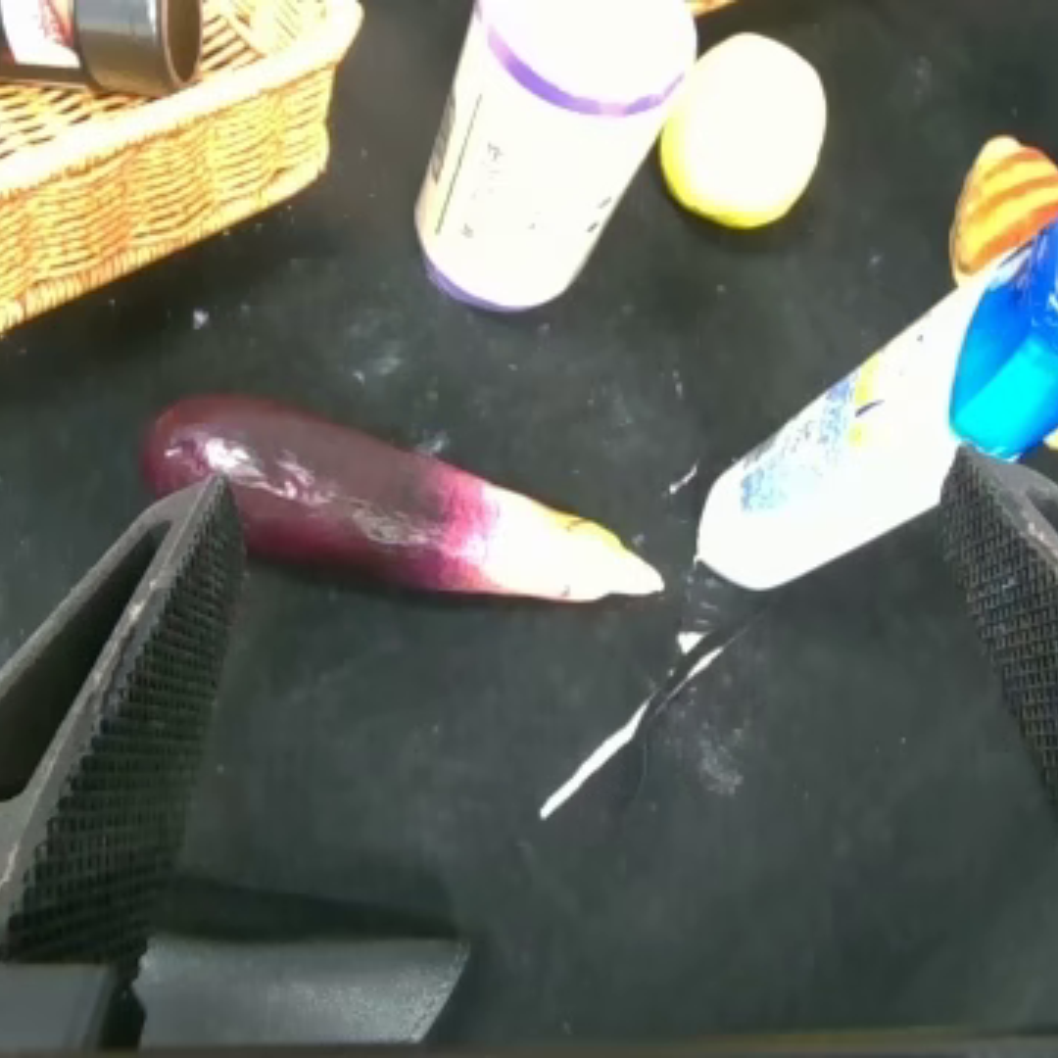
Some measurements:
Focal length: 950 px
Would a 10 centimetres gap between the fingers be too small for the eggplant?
No
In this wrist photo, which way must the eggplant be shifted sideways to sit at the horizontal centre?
Right
